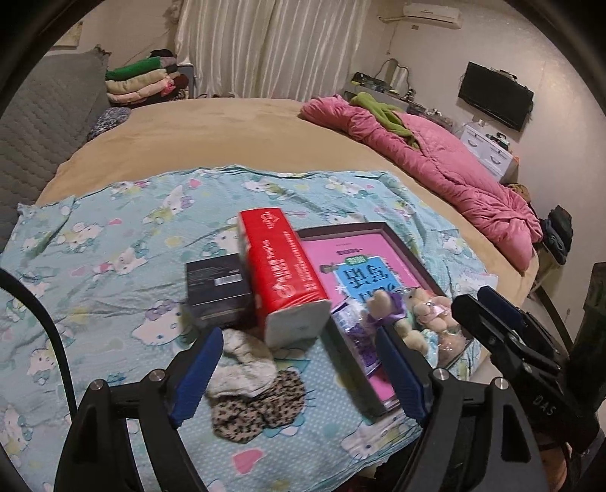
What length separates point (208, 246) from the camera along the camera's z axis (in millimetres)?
378

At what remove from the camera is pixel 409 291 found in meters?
0.341

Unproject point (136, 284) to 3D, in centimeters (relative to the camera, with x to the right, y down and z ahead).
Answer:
(-25.1, 3.1, 29.0)

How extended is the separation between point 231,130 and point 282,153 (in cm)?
28.6

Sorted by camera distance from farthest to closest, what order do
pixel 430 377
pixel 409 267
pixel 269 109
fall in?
pixel 269 109 → pixel 409 267 → pixel 430 377

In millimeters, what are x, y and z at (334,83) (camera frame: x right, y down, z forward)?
(455, -2443, 2417)

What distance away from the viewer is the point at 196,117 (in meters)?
0.864

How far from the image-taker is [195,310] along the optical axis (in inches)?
9.32

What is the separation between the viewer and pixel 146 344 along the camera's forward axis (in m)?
0.237

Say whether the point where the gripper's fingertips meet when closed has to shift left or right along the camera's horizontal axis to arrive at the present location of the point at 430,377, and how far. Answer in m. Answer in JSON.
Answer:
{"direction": "right", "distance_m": 0.049}

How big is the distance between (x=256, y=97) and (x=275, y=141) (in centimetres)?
215.9

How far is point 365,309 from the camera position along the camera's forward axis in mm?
296

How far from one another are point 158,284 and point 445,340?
1.397ft

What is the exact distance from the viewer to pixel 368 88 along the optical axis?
2367mm

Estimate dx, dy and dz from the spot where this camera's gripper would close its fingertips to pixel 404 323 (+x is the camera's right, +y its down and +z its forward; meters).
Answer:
(0.117, 0.032, 0.109)

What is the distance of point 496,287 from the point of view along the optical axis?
42.6 cm

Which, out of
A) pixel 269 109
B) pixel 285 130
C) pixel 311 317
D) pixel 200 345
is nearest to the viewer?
pixel 200 345

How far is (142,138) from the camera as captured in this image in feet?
2.106

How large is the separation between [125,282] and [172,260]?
0.291 ft

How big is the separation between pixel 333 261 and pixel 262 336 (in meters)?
0.186

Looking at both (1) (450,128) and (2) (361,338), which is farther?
(1) (450,128)

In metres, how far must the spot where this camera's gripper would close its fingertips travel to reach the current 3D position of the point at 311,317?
0.125

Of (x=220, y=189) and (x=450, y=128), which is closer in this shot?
(x=220, y=189)

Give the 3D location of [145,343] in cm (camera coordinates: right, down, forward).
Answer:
(-19.9, 10.1, 23.7)

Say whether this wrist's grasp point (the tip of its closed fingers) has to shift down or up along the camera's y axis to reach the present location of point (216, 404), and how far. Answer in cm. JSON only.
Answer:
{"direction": "down", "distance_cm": 11.4}

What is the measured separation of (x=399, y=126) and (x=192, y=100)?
132.2 centimetres
